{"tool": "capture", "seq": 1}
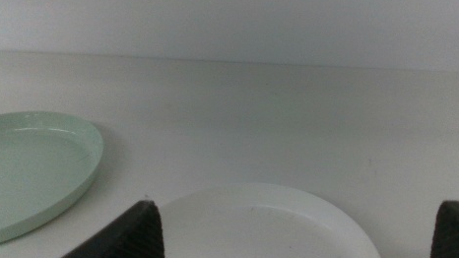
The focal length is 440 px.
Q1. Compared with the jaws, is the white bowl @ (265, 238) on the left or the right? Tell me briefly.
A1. Left.

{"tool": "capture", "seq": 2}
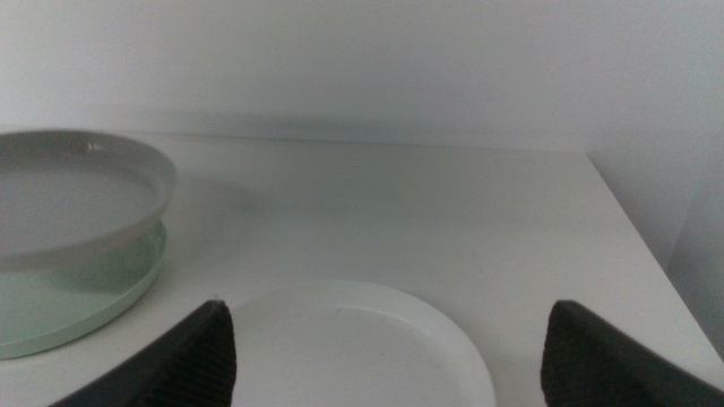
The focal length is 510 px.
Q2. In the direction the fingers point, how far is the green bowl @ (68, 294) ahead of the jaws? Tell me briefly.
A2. 22 cm forward.

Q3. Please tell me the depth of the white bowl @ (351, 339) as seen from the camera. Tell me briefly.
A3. Somewhere near 34 cm.

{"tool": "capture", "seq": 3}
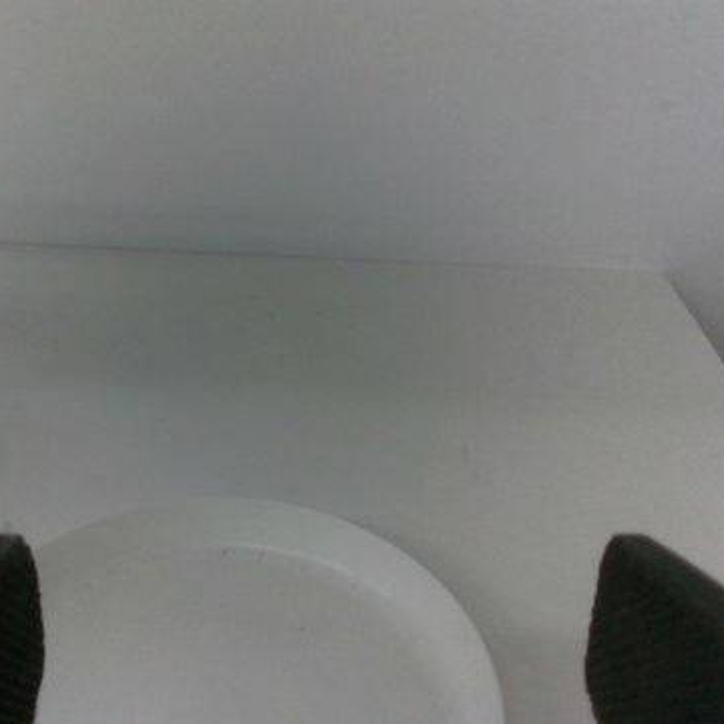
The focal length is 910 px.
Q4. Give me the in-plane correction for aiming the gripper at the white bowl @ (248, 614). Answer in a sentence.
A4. Shift it 1 cm to the left and 13 cm down.

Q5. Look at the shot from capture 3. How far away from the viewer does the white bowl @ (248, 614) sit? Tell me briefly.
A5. 34 cm, roughly.

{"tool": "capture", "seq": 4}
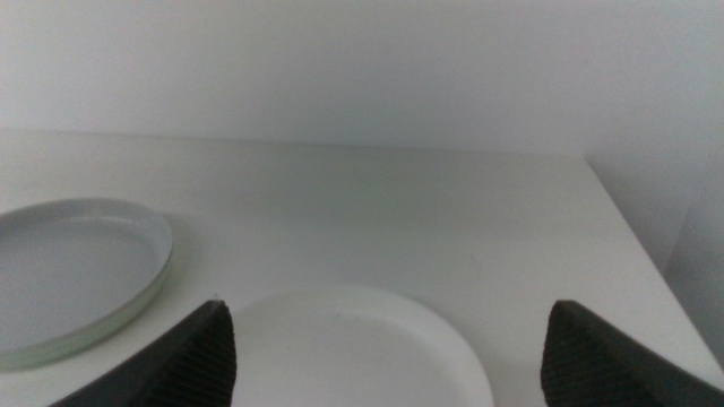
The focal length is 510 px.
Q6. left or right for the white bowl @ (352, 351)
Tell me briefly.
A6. Left, no doubt.

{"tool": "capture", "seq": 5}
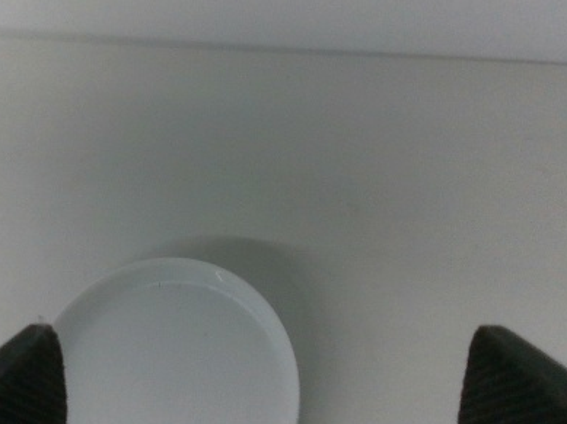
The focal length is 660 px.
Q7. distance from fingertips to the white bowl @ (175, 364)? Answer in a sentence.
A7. I estimate 33 cm.

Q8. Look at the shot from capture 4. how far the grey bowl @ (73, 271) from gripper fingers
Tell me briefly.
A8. Around 36 cm, I'd say.

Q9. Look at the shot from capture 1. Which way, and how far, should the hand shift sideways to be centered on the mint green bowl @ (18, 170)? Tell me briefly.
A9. Should be 24 cm to the left.

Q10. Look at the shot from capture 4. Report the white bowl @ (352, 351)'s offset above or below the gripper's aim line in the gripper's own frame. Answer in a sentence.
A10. Move 13 cm down.

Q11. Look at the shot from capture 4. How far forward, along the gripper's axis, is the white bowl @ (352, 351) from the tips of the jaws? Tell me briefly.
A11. The white bowl @ (352, 351): 18 cm.

